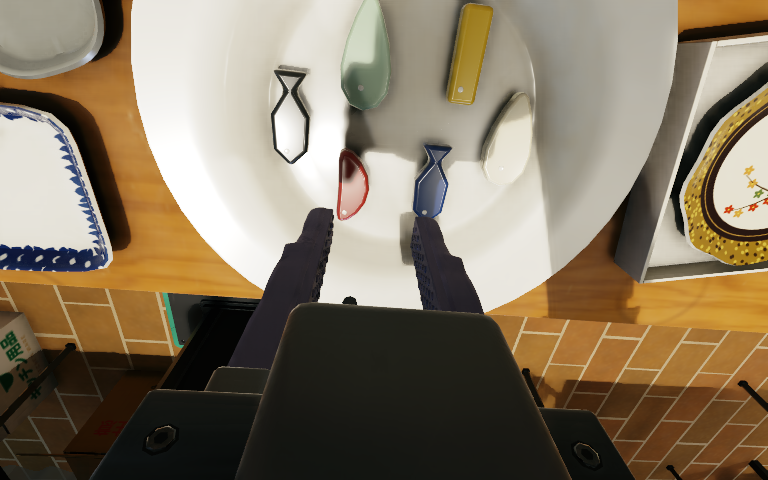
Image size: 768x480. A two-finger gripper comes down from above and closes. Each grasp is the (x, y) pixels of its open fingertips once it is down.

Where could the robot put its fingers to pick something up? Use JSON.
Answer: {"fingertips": [[321, 180], [386, 186]]}

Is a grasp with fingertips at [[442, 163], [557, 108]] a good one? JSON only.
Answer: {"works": false, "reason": "blocked"}

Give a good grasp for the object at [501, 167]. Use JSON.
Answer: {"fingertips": [[485, 194], [526, 68]]}

